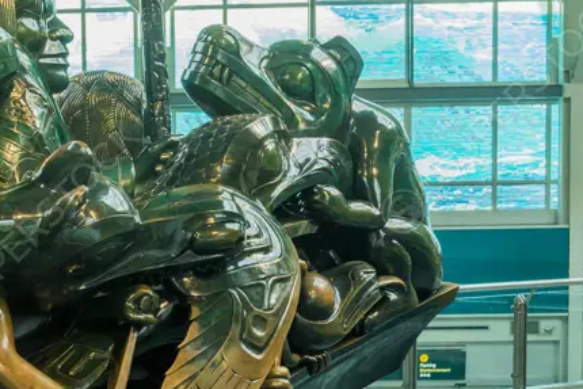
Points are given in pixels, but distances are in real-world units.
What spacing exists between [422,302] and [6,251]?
1.81 meters

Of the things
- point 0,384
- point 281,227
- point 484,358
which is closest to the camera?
point 0,384

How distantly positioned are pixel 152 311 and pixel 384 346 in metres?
1.40

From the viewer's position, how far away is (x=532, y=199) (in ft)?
61.2

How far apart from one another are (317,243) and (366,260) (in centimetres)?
17

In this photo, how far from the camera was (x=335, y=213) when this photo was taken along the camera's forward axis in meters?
3.72

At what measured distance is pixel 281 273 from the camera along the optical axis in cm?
301

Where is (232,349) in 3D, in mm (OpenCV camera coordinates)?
(-147, 388, 2862)

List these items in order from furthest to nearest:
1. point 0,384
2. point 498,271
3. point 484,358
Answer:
point 498,271
point 484,358
point 0,384

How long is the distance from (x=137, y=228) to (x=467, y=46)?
16.1m

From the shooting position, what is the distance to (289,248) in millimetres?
3114

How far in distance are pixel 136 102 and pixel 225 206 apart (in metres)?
1.41

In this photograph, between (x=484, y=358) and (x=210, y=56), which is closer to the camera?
(x=210, y=56)

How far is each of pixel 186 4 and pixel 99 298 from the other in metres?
15.0

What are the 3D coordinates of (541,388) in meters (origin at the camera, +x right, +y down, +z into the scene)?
(1.37, 1.08, 6.50)

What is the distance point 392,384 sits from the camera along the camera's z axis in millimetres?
6761

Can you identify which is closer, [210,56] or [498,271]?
[210,56]

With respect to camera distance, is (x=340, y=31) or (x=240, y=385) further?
(x=340, y=31)

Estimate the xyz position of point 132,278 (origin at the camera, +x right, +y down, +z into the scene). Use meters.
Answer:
(-0.42, 0.22, 2.96)

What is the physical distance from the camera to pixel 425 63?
18.3m

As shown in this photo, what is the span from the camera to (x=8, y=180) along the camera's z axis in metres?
2.87

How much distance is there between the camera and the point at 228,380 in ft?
9.32

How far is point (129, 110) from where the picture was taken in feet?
13.8
